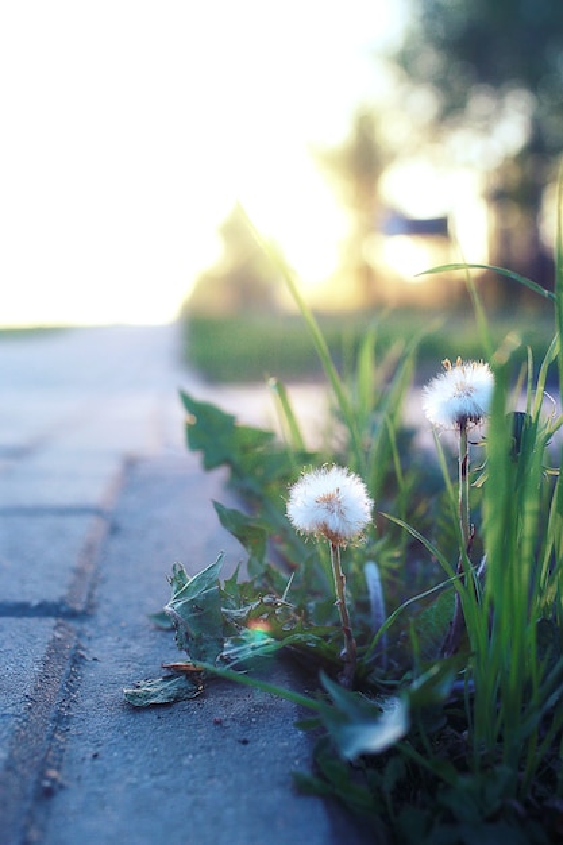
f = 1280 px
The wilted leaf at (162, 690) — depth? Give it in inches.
About 21.1 inches
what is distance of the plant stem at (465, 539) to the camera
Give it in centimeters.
About 51.2 centimeters
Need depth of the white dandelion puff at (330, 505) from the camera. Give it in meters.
About 0.485 meters
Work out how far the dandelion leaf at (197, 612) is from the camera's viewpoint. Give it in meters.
About 0.519 meters
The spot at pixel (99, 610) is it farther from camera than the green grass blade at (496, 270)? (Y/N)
Y
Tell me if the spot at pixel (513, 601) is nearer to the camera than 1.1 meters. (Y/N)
Y
